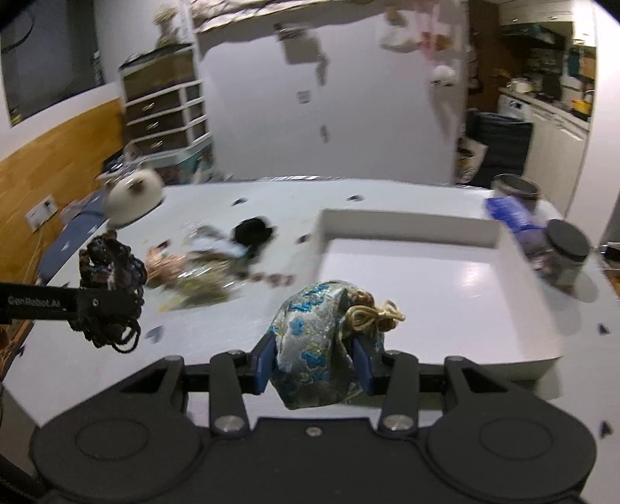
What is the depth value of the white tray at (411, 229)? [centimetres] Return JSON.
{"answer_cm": 46.4}
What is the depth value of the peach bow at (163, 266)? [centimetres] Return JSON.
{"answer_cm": 43.2}
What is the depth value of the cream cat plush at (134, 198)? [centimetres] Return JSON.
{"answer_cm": 60.1}
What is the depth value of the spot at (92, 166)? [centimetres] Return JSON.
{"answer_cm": 104.5}
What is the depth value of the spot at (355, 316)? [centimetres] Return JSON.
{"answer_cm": 12.8}
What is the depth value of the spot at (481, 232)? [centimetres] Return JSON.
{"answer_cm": 43.6}
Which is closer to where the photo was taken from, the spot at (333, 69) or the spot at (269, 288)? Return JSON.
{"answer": "spot at (269, 288)"}
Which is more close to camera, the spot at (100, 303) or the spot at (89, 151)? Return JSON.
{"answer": "spot at (100, 303)"}
